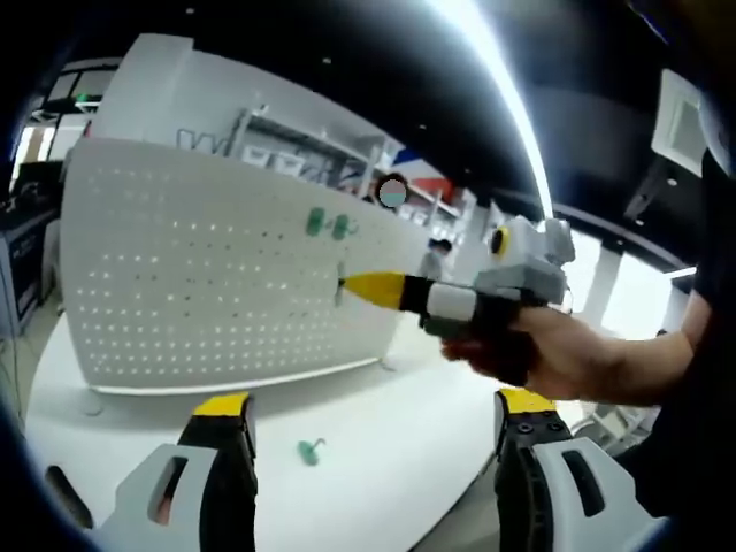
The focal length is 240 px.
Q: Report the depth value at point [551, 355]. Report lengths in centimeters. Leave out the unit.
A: 14.9
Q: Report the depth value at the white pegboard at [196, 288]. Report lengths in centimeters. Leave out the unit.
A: 27.0
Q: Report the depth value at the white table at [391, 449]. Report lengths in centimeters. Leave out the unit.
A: 35.1
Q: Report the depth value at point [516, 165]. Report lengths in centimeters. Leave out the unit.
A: 328.5
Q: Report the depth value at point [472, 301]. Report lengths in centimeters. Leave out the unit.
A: 15.0
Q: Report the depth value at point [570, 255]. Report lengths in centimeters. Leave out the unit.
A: 15.3
